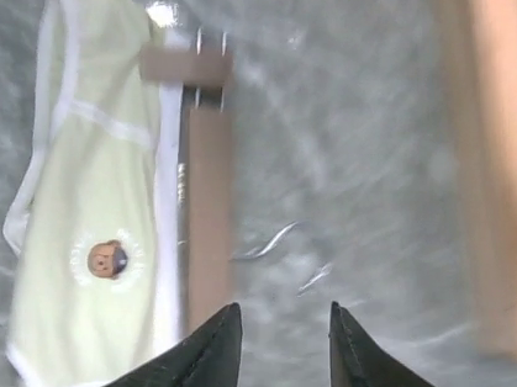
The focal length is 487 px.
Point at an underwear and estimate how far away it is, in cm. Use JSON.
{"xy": [100, 248], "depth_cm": 28.4}
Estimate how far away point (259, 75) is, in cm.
33.5
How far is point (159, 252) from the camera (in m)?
0.306
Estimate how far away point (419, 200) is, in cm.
38.7
